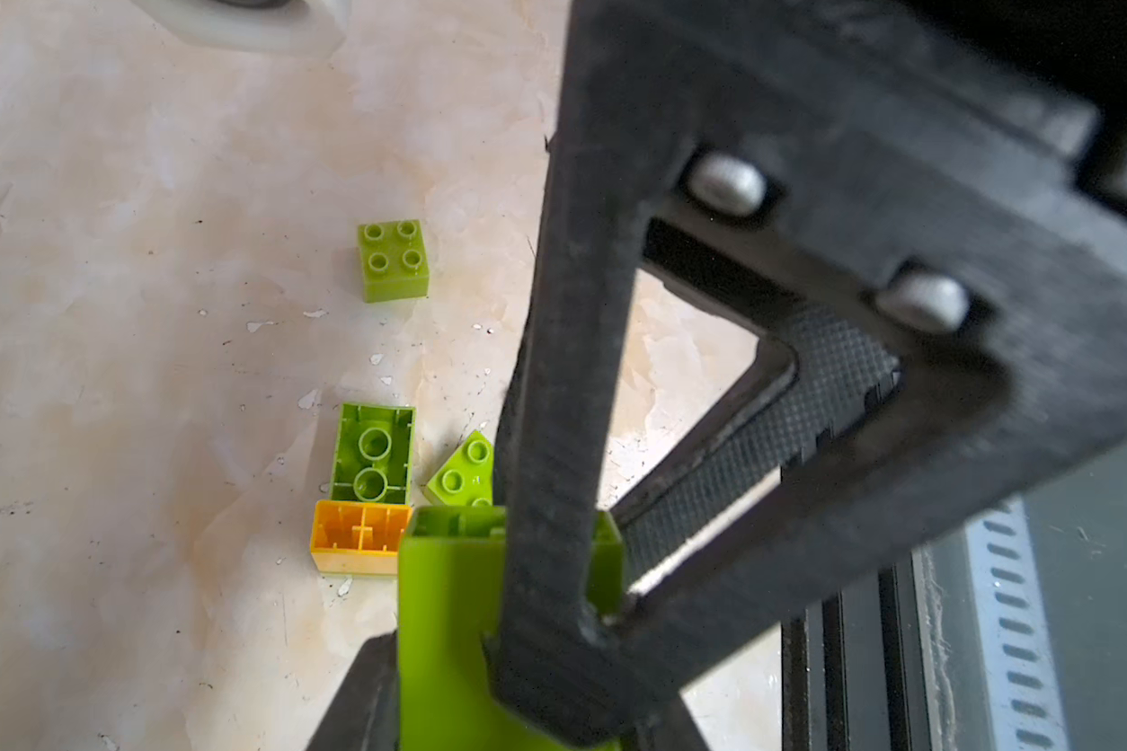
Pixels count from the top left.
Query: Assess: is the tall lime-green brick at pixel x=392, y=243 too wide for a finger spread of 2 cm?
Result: Yes.
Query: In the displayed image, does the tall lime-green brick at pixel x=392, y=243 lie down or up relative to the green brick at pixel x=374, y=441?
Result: Up.
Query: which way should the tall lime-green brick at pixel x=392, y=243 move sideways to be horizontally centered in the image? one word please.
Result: Right.
